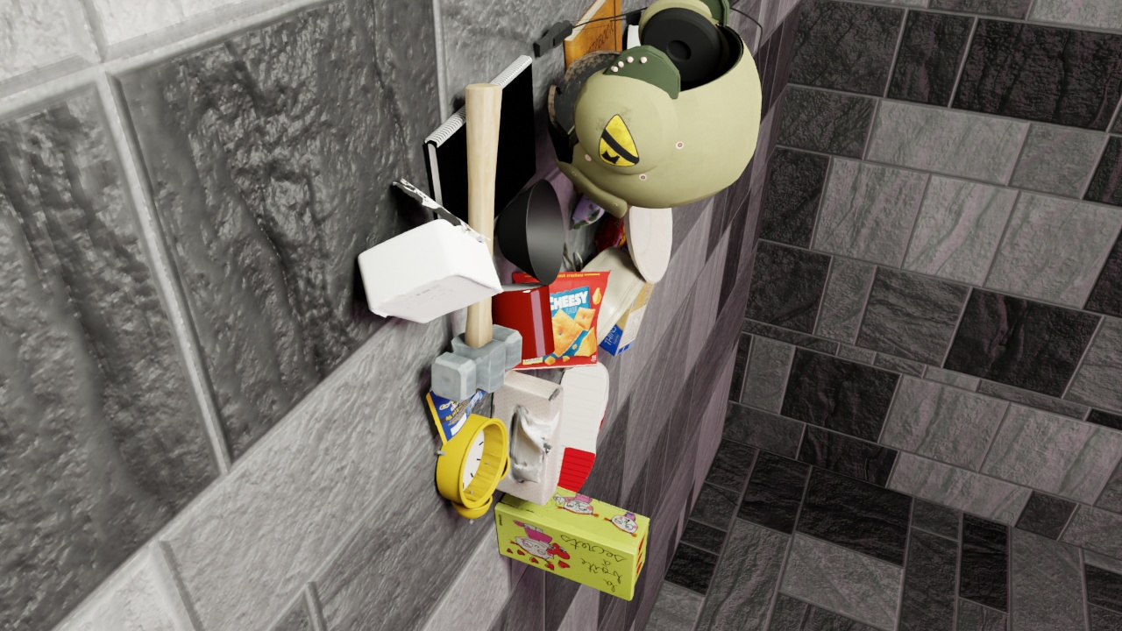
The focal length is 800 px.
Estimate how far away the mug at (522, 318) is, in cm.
98.5
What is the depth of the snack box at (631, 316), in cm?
137.6
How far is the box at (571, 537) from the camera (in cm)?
121.0
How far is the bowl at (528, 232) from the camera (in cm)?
95.1
